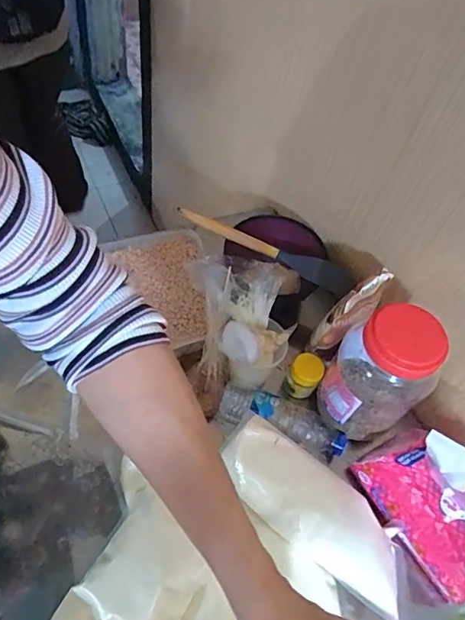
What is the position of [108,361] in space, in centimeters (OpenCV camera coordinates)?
(-8.1, 3.4, 29.7)

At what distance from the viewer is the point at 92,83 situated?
7.012 ft

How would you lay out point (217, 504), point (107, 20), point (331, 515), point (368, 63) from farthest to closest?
point (107, 20)
point (368, 63)
point (331, 515)
point (217, 504)

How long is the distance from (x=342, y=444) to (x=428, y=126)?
18.15 inches

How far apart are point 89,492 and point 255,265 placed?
38.2 cm

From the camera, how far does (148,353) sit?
300 mm

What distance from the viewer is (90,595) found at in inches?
18.72

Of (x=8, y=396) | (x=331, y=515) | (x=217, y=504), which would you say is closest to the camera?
(x=217, y=504)

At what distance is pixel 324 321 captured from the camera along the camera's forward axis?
61.2 centimetres

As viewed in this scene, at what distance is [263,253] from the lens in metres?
0.718

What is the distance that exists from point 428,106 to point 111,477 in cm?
65.3

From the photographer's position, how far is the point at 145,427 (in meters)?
0.299

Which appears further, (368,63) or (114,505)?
(368,63)

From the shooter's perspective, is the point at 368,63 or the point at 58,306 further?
the point at 368,63

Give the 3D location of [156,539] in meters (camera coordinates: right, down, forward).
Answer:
(-0.084, 0.252, 0.503)

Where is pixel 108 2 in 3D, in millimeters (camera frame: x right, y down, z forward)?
(-540, -1334, 2009)

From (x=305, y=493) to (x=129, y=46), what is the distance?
2.448 m

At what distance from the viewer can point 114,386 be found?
0.995ft

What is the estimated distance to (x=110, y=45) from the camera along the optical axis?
6.874ft

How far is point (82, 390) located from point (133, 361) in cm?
5.0

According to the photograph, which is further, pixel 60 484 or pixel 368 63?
pixel 368 63

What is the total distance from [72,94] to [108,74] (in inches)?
7.56

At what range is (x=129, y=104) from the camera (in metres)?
2.178
